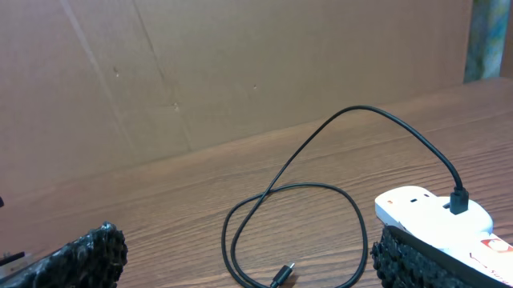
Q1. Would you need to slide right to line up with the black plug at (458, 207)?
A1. Yes.

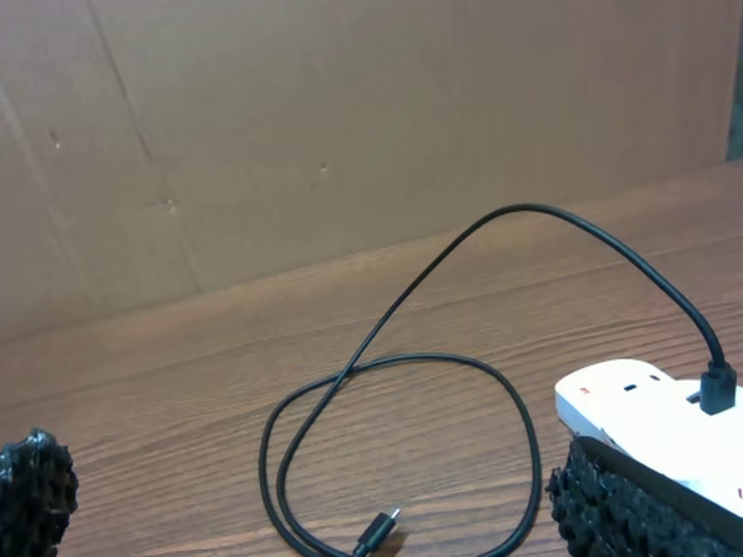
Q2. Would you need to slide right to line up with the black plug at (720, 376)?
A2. Yes.

